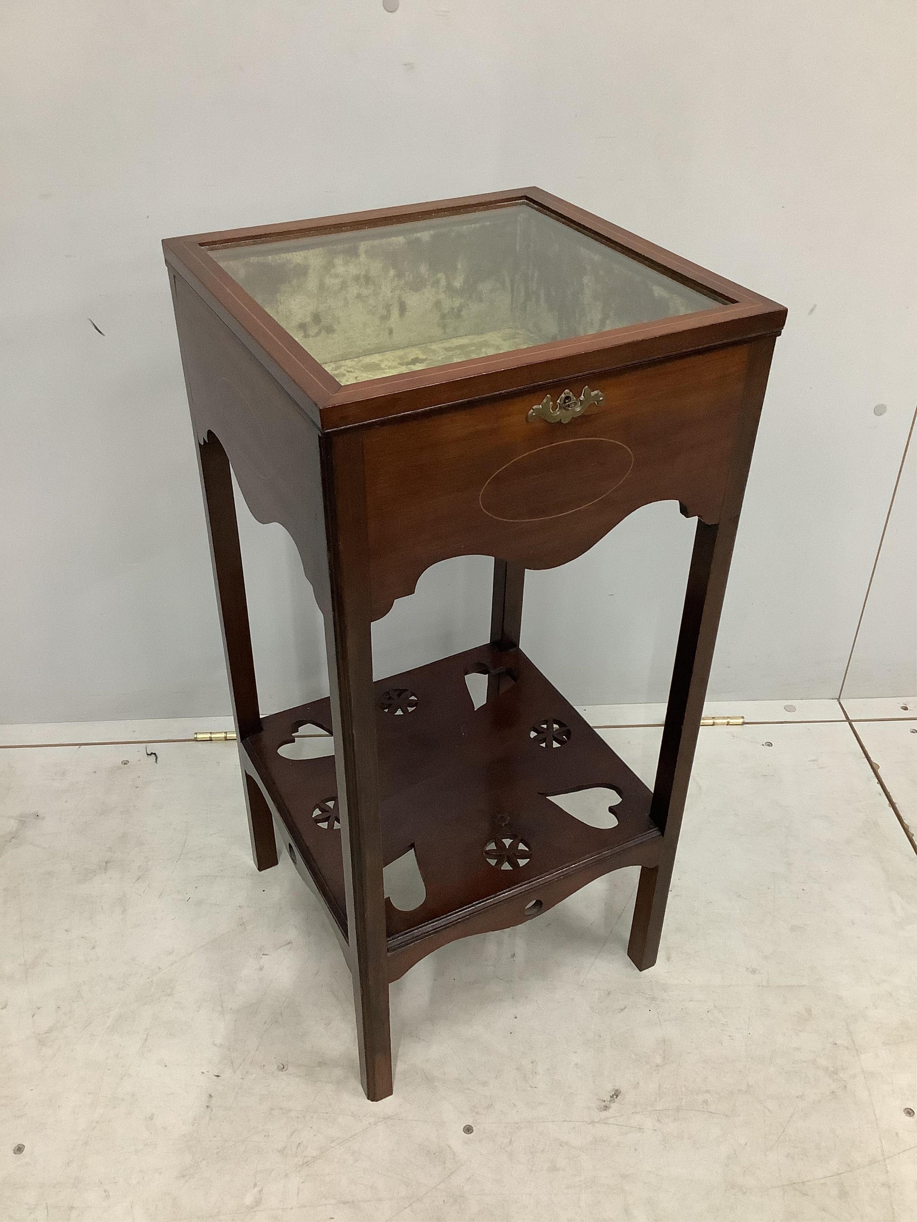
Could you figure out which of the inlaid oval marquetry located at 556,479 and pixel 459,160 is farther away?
Pixel 459,160
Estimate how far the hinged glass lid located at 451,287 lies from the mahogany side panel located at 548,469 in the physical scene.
30 centimeters
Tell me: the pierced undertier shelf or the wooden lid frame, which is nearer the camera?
The wooden lid frame
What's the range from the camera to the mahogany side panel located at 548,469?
139 centimeters
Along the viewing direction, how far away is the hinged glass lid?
161 centimeters
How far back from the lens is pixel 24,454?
198 centimeters
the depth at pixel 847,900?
201 centimeters
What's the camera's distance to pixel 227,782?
218 centimeters
